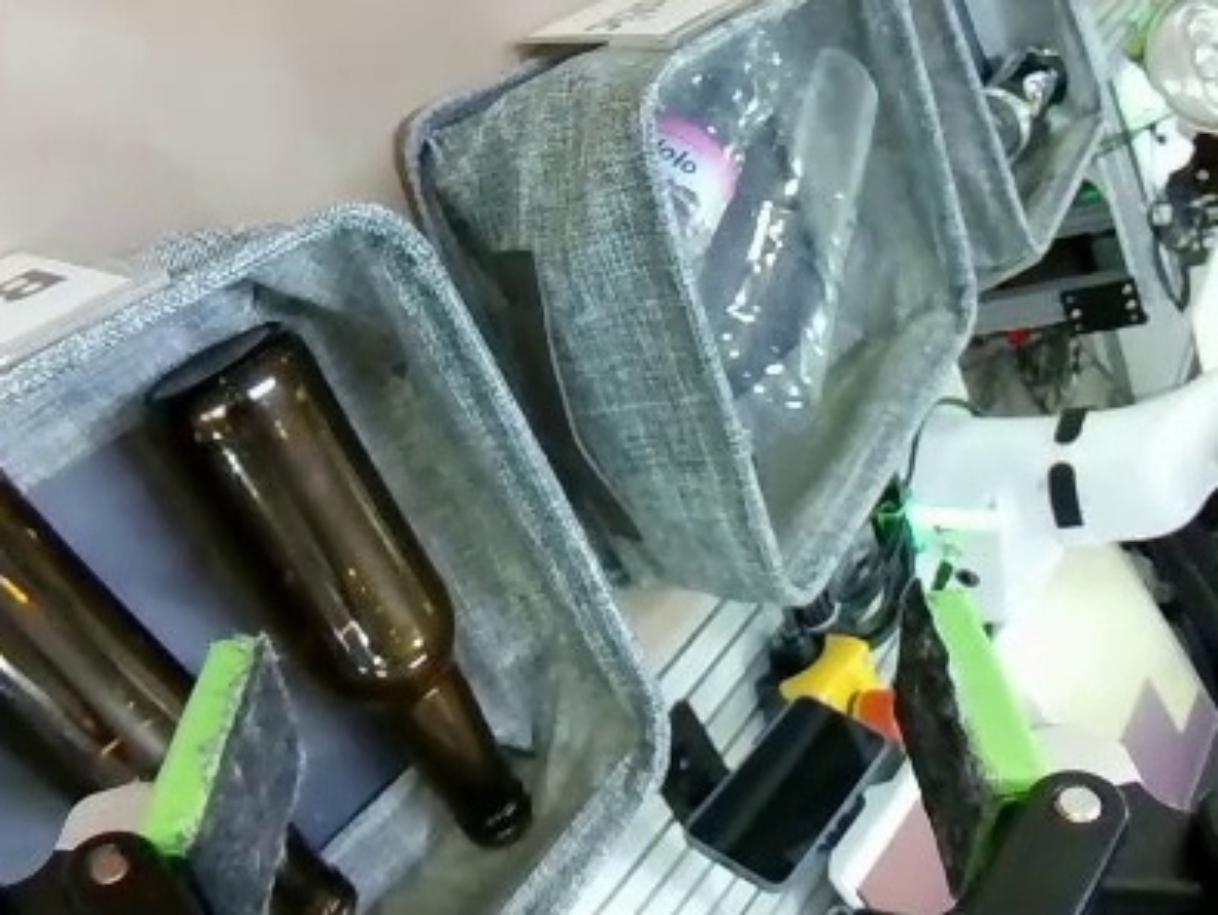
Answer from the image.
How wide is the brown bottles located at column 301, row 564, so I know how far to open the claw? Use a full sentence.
The real width of the brown bottles located at column 301, row 564 is roughly 4.7 cm.
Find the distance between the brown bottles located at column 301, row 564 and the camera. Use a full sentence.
The range from the camera to the brown bottles located at column 301, row 564 is 33.3 cm.
